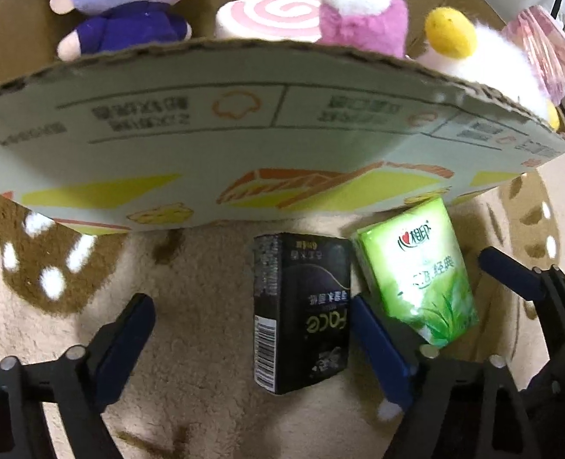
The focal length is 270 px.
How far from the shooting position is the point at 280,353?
9.3 cm

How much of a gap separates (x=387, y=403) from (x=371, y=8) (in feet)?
0.60

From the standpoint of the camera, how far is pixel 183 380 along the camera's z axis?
0.11m

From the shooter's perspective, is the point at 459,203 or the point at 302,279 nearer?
the point at 302,279

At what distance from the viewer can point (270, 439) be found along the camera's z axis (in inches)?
4.25

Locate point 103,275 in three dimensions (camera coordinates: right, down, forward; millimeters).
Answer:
(-89, 24, 113)

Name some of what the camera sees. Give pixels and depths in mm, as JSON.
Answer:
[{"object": "black tissue pack", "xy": [300, 313], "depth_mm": 99}, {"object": "carpet", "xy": [191, 374], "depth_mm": 111}, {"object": "pink swirl cushion", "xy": [269, 16], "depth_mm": 102}, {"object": "pink plush", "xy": [365, 12], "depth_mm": 51}, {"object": "cardboard box", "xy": [212, 134], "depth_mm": 47}]

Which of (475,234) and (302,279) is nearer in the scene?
(302,279)

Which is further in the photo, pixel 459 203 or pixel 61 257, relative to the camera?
pixel 459 203

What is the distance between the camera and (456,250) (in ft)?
0.39

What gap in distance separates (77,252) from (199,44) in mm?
135

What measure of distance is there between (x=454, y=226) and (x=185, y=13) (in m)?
0.23

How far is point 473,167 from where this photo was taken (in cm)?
8.5

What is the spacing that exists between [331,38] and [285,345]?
0.342ft

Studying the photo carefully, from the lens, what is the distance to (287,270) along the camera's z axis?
0.323 feet

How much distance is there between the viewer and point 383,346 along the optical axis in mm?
83

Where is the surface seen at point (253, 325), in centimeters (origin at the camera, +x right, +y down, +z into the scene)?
(-1.3, 4.6, 12.3)

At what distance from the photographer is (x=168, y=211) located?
0.301 feet
